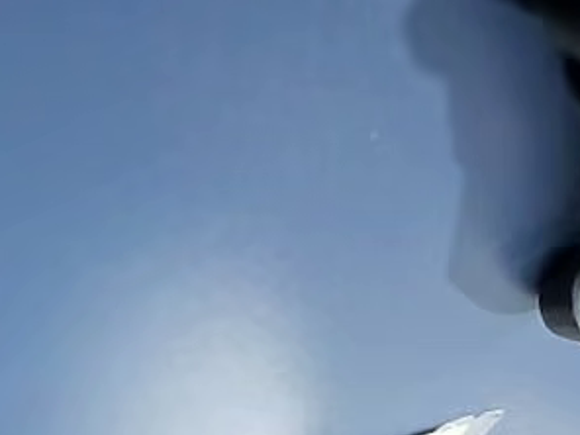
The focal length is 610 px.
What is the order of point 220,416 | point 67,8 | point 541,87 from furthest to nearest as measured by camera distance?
point 220,416 > point 541,87 > point 67,8

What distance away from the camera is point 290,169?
8.1 centimetres

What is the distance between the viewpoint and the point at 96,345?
9.0cm

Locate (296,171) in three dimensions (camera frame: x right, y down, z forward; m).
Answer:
(0.001, -0.006, 0.081)

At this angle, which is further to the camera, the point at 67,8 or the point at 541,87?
the point at 541,87

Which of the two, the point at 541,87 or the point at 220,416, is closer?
the point at 541,87

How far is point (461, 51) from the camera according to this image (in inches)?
2.98

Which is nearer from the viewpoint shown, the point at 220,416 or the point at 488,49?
the point at 488,49

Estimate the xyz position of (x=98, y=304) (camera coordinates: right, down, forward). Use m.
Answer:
(-0.025, 0.012, 0.085)

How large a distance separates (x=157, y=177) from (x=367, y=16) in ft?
0.100

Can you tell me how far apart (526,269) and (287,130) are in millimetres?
57

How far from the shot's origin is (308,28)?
6.9 centimetres

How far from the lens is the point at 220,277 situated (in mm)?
89

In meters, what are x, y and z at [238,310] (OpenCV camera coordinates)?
(-0.008, 0.014, 0.094)

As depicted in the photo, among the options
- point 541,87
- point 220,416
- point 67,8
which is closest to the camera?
point 67,8

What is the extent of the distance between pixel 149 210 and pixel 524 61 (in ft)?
0.169

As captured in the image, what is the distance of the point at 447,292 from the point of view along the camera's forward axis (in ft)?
0.351

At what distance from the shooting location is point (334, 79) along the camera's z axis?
74mm

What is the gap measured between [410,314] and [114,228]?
0.178 ft

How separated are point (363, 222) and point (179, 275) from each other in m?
0.027

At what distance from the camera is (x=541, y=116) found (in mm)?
85

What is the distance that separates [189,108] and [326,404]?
0.068 m

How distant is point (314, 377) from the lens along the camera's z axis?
110 millimetres
